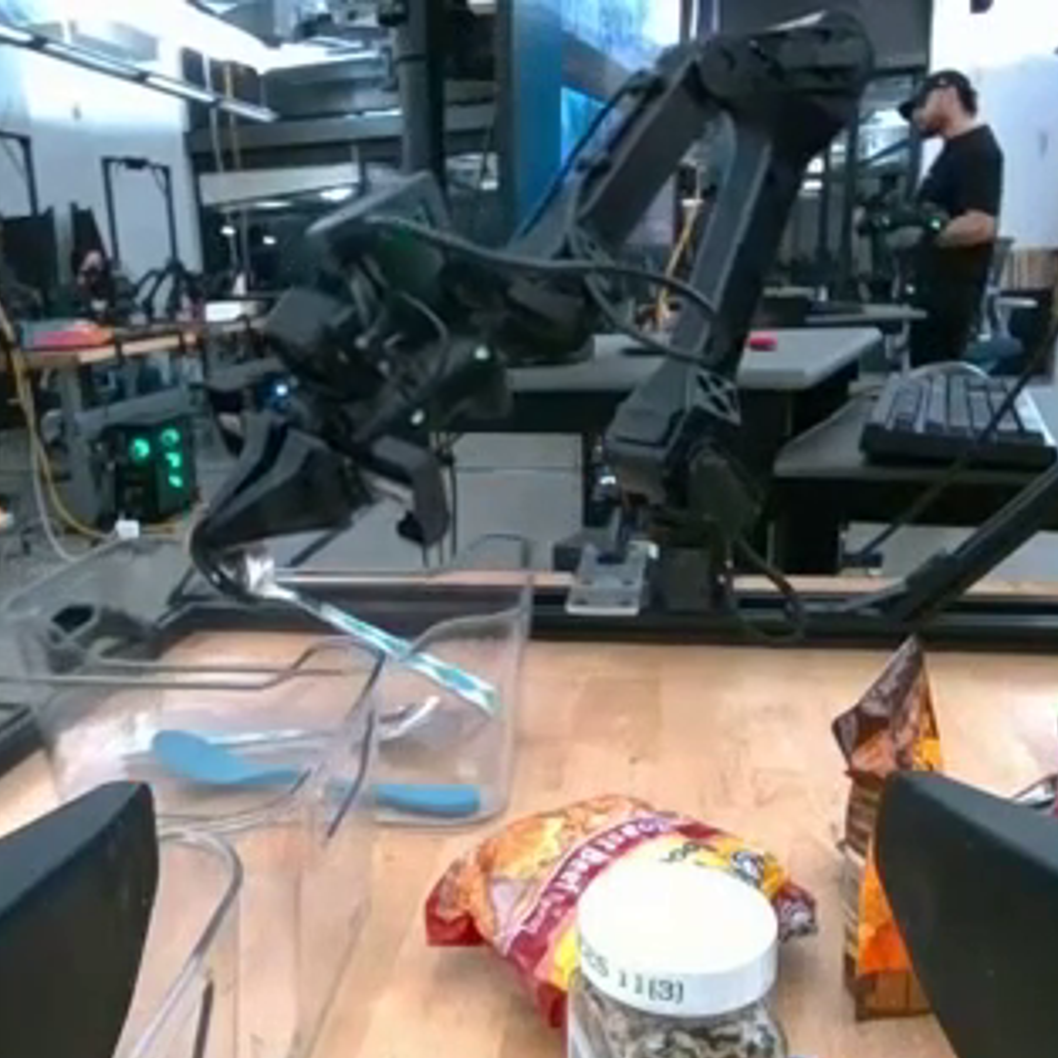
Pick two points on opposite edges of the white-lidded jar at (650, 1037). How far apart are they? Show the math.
Real span ≈ 4.8 cm
Opposite edges: (569, 1037), (782, 1037)
Apparent span = 782 − 569 = 213 px
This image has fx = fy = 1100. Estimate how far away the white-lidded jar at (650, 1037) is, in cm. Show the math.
Depth = focal length × real span / apparent span = 1100 × 4.8 / 213 = 24.8 cm
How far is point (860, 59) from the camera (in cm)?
66.1
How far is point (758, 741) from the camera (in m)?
0.593
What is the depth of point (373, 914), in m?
0.459
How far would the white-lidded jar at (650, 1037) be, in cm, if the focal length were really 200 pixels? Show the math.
Depth = focal length × real span / apparent span = 200 × 4.8 / 213 = 4.5 cm
